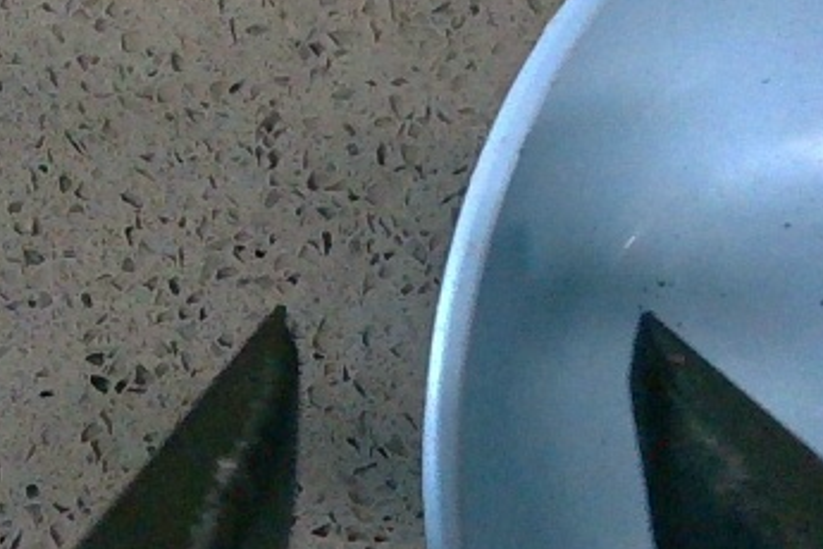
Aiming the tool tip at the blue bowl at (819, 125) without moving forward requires 5.5 cm to the right and 0.6 cm up.
